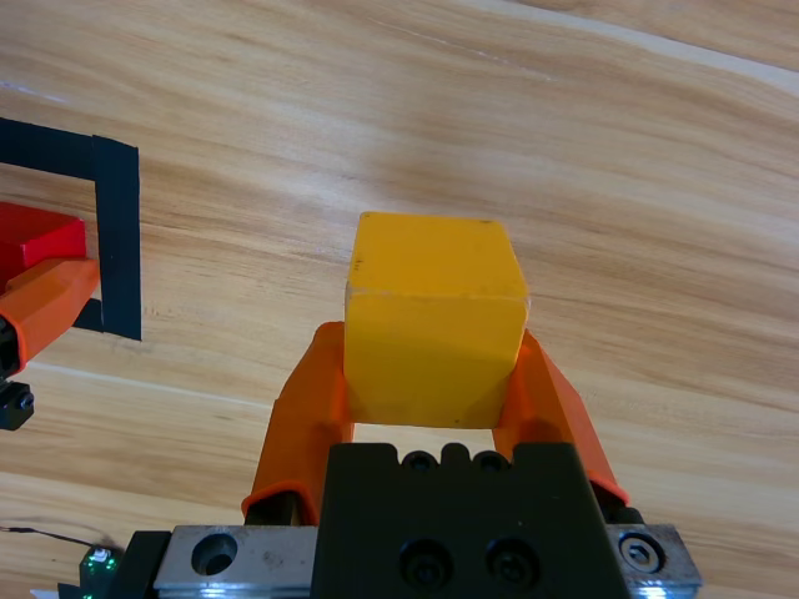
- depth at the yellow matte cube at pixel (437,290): 110 millimeters
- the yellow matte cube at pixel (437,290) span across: 41 millimeters
